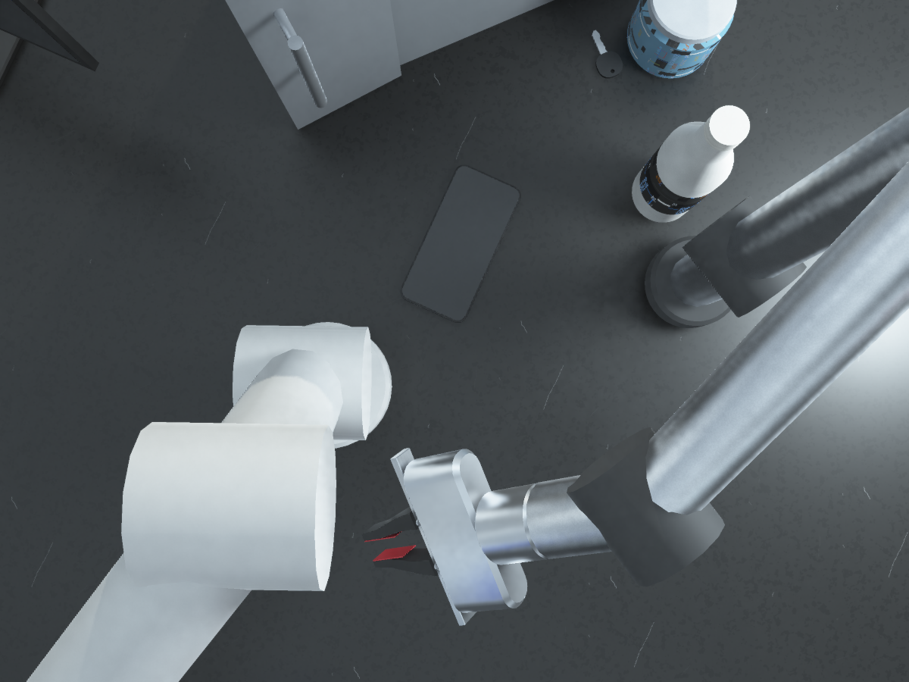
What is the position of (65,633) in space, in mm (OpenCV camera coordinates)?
(-217, 163, 545)

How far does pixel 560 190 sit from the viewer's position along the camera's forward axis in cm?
95.5

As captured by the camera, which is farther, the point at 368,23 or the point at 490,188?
the point at 490,188

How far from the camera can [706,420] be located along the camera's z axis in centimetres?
53.7

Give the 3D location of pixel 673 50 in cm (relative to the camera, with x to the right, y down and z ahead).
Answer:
(19.9, -26.3, 88.6)

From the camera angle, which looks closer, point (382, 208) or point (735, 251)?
point (735, 251)

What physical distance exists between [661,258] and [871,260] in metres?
0.443

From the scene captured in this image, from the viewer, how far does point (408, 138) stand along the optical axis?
0.958 m

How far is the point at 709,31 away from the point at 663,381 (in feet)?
1.061

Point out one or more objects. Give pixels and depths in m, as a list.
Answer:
- key (607, 59): 0.960 m

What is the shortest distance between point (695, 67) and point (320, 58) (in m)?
0.367

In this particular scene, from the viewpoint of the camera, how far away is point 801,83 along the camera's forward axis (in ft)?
3.159

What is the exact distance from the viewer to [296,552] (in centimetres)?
49.6

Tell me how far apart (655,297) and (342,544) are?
378 millimetres

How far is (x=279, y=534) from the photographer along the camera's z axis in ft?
1.617

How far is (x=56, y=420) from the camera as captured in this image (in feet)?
3.083

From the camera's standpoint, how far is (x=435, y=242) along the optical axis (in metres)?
0.943
